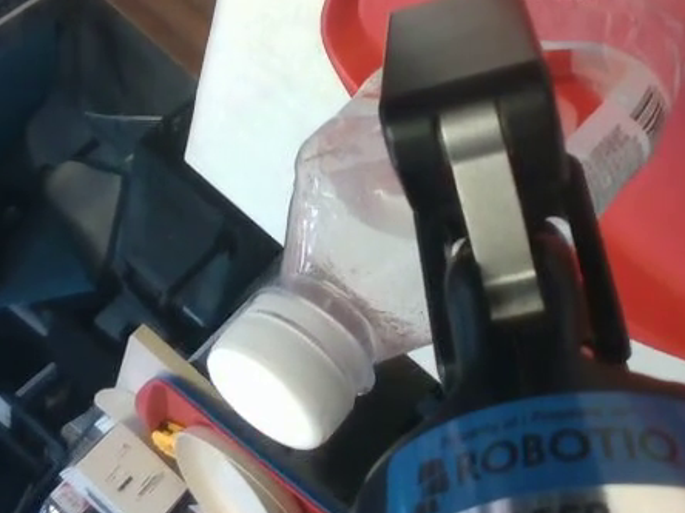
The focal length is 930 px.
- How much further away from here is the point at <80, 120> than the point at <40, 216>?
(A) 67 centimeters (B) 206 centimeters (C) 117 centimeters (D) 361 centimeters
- (A) 67 centimeters
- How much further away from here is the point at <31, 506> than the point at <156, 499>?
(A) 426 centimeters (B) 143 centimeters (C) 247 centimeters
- (C) 247 centimeters
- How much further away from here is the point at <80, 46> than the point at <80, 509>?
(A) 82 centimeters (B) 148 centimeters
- (A) 82 centimeters
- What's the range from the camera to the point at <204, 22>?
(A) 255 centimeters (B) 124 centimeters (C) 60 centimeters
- (C) 60 centimeters
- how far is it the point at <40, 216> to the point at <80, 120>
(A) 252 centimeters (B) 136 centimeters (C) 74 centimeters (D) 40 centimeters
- (C) 74 centimeters
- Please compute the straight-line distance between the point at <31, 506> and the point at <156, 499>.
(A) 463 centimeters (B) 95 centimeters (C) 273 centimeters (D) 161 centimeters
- (C) 273 centimeters
